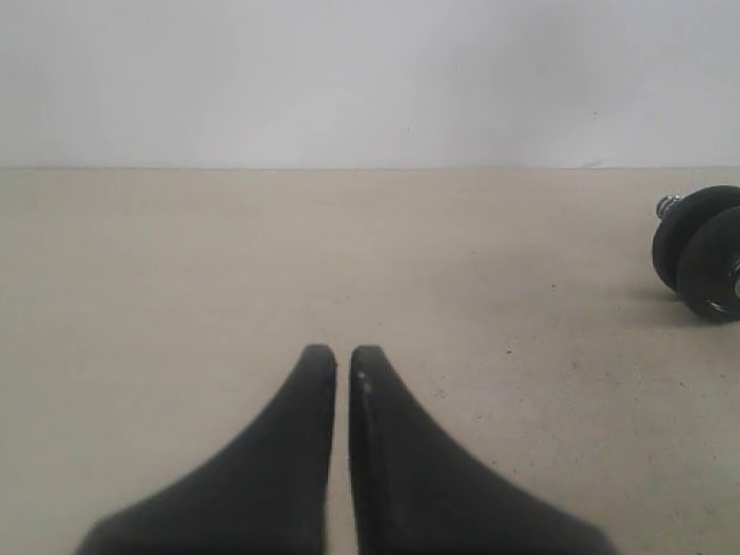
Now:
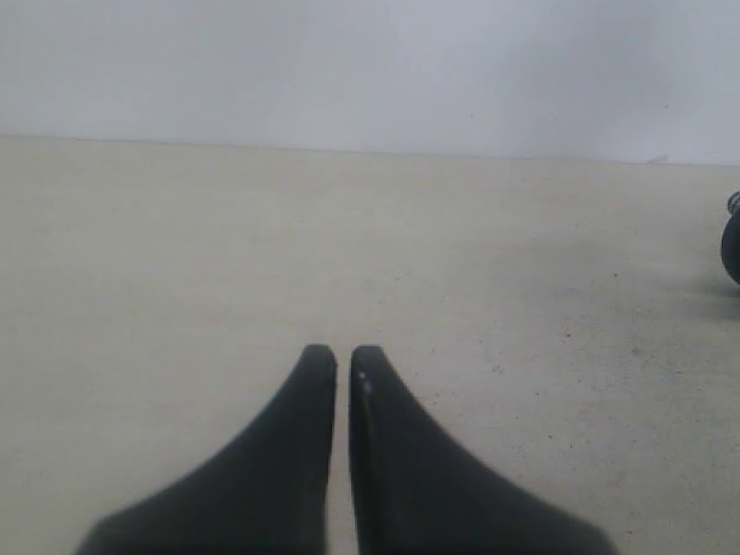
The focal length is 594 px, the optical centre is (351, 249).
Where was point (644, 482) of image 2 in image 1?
[588, 501]
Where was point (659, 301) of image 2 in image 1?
[596, 310]
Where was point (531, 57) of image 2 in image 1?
[463, 71]
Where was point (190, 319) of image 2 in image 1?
[121, 360]
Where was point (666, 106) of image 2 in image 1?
[596, 114]
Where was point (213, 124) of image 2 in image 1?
[144, 147]
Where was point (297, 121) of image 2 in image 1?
[232, 142]
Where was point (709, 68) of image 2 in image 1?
[634, 77]
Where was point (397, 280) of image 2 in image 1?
[339, 304]
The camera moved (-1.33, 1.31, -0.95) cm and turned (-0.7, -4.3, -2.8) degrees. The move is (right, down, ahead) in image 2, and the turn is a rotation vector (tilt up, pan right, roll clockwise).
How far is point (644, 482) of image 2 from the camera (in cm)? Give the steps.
In image 1: (588, 501)
Lens distortion: small
Corrected for the turn = (588, 501) rotated by (0.7, 4.3, 2.8) degrees = (627, 513)
Parallax in y = 513 - 482 = 31 px
Pixels from centre = 513 - 249 = 264 px
Depth = (focal length * move down - pixels from centre * move ahead) / parallax = (594 * 1.31 - 264 * (-0.95)) / 31 = (778.14 - (-250.8)) / 31 = 1028.94 / 31 = 33.2 cm
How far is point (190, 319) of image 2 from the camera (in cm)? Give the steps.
In image 1: (121, 360)
Lens distortion: small
Corrected for the turn = (121, 360) rotated by (0.7, 4.3, 2.8) degrees = (167, 340)
Parallax in x = 167 - 190 = -23 px
Pixels from centre = 167 - 351 = -184 px
Depth = (focal length * move right - pixels from centre * move ahead) / parallax = (594 * (-1.33) - (-184) * (-0.95)) / (-23) = (-790.02 - 174.8) / (-23) = -964.82 / (-23) = 41.9 cm
